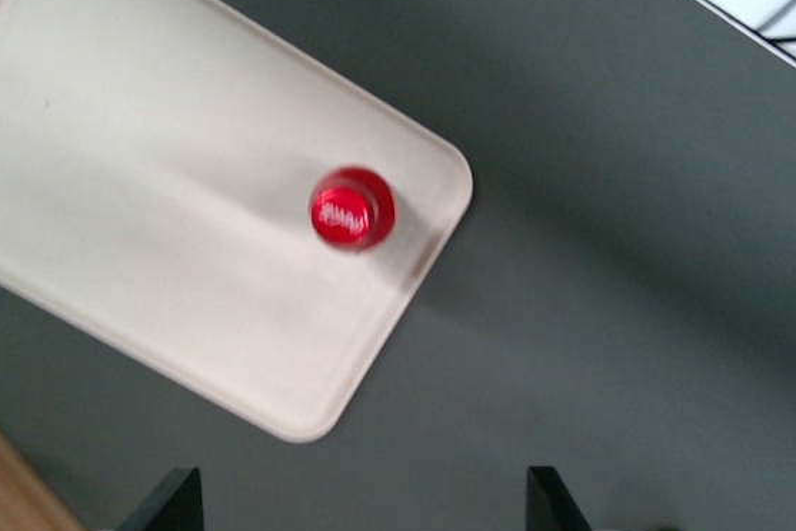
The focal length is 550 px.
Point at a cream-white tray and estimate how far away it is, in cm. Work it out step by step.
Pixel: (133, 143)
Edges: (90, 332), (258, 26)
Size in pixels = √((258 − 90)² + (332 − 26)²) = 349 px
True size ≈ 27.3 cm
Depth = focal length × true size / size in pixels = 550 × 27.3 / 349 = 43.0 cm
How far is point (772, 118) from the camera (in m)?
0.425
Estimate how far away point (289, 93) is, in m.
0.413
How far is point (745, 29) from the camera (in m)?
0.417
